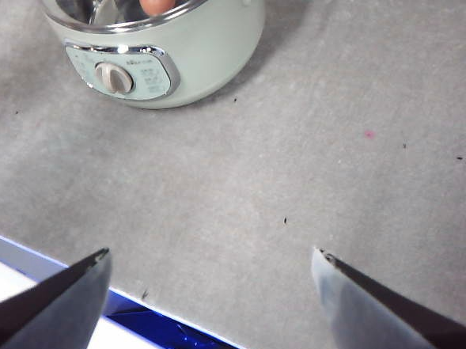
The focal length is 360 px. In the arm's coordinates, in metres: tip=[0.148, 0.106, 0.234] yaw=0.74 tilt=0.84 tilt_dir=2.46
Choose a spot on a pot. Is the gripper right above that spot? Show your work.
Pot: pixel (190, 56)
Where the gripper would land: (254, 321)
Gap right in the image ≈ -0.050 m
Gap up in the image ≈ 0.238 m
Image right, in the arm's axes = (cos(yaw), sin(yaw)) = (cos(0.74), sin(0.74)) = (0.738, 0.674)
Image up, in the arm's axes = (-sin(yaw), cos(yaw)) = (-0.674, 0.738)
Move = gap right × image right + gap up × image up = -0.050 × (0.738, 0.674) + 0.238 × (-0.674, 0.738) = (-0.197, 0.142) m
New position = tip + move = (0.148, 0.106) + (-0.197, 0.142) = (-0.049, 0.248) m
Distance to move = √((-0.197)² + 0.142²) = 0.243 m
Lined up (within 0.02 m)? 0.243 ≥ 0.02, so no
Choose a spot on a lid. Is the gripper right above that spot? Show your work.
Lid: pixel (107, 12)
Where the gripper would land: (254, 321)
Gap right in the image ≈ -0.162 m
Gap up in the image ≈ 0.347 m
Image right, in the arm's axes = (cos(yaw), sin(yaw)) = (cos(0.74), sin(0.74)) = (0.738, 0.674)
Image up, in the arm's axes = (-sin(yaw), cos(yaw)) = (-0.674, 0.738)
Move = gap right × image right + gap up × image up = -0.162 × (0.738, 0.674) + 0.347 × (-0.674, 0.738) = (-0.353, 0.147) m
New position = tip + move = (0.148, 0.106) + (-0.353, 0.147) = (-0.205, 0.253) m
Distance to move = √((-0.353)² + 0.147²) = 0.382 m
Lined up (within 0.02 m)? 0.382 ≥ 0.02, so no
